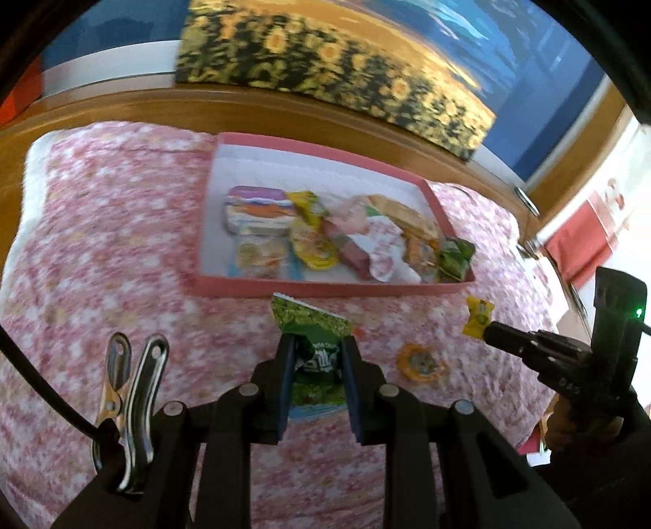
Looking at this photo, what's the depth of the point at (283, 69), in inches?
Estimated at 8.1 inches.

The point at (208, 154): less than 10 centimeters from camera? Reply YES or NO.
NO.

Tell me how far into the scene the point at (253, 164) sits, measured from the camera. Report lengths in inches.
It's 9.7 inches away.

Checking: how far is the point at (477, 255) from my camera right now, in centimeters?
Estimated at 32.7 centimeters.

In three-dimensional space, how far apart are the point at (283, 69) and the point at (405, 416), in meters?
0.313 meters

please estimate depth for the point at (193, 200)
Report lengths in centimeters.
19.8 centimeters.

